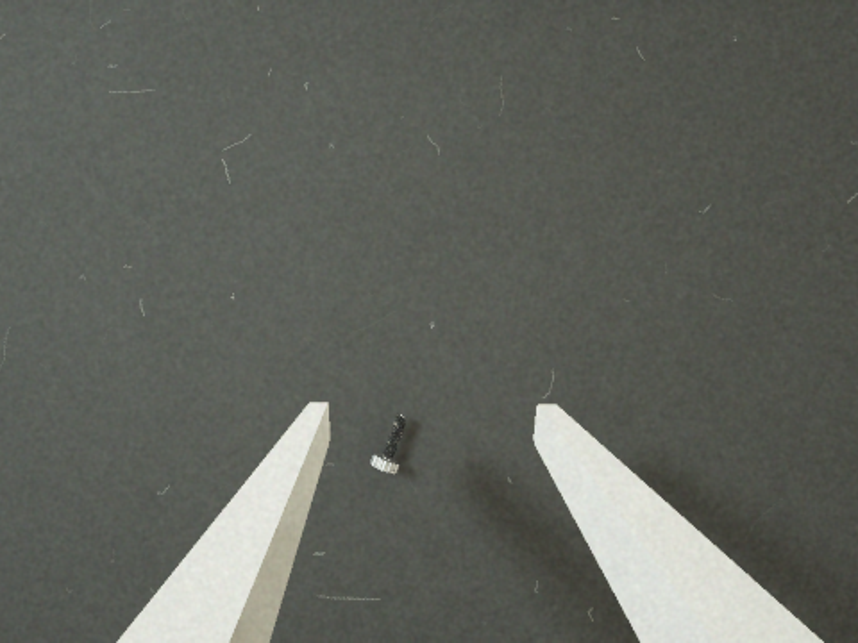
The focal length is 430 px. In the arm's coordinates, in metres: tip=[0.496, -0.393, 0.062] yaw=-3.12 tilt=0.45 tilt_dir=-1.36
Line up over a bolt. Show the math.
Bolt: at (390, 449)
Where the gripper would land: (433, 416)
Offset right in the picture ≈ -0.018 m
Offset up in the picture ≈ -0.014 m
Picture right, in the arm's axes = (cos(yaw), sin(yaw)) = (cos(-3.12), sin(-3.12)) = (-1.000, -0.022)
Picture up, in the arm's axes = (-sin(yaw), cos(yaw)) = (0.022, -1.000)
Move = offset right * picture right + offset up * picture up = -0.018 * (-1.000, -0.022) + (-0.014) * (0.022, -1.000) = (0.018, 0.014) m
Target = tip + move = (0.496, -0.393) + (0.018, 0.014) = (0.514, -0.379) m
Distance to move = sqrt(0.018^2 + 0.014^2) = 0.023 m
Lined up before the move (within 0.02 m)? 0.023 >= 0.02, so no
